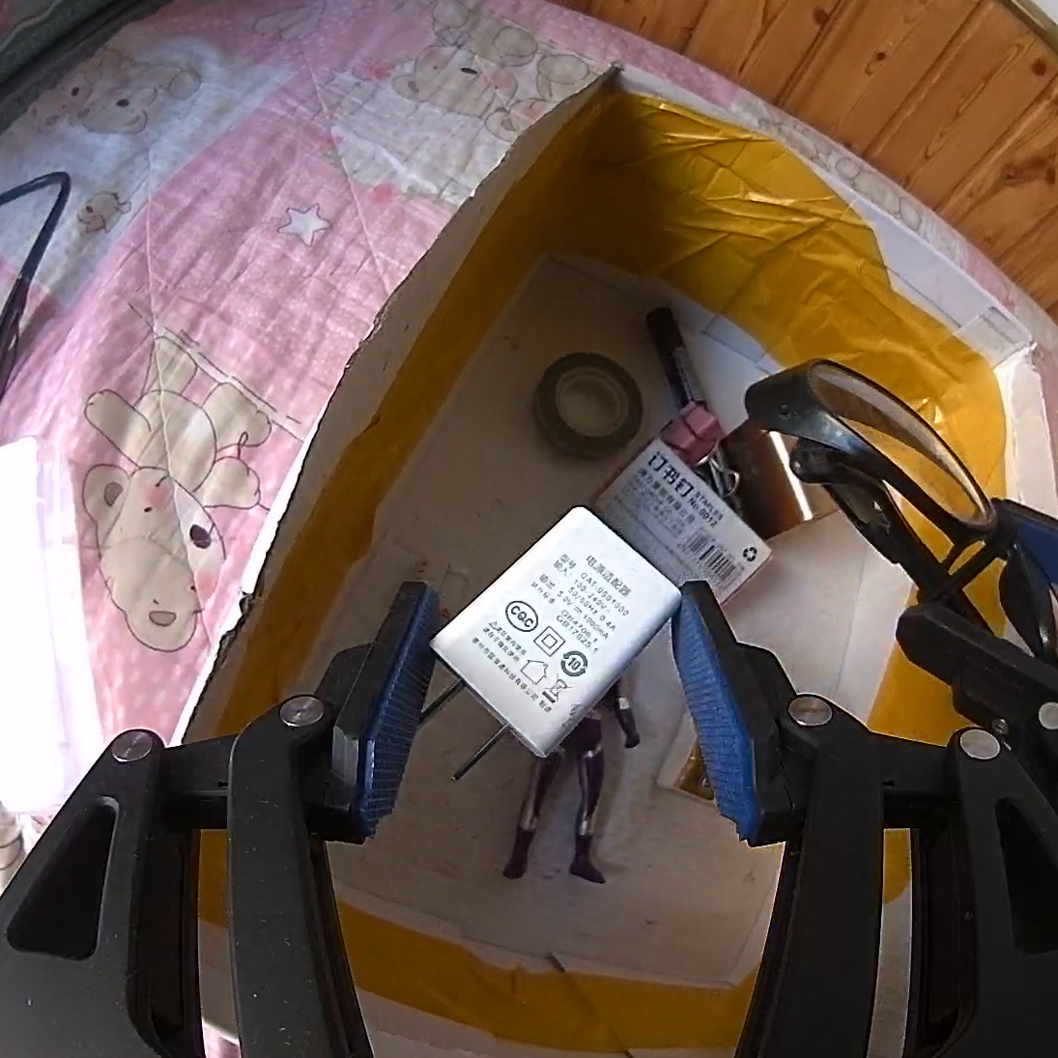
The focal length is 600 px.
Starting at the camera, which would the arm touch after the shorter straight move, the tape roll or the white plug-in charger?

The white plug-in charger

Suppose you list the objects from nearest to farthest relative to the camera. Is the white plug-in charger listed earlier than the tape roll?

Yes

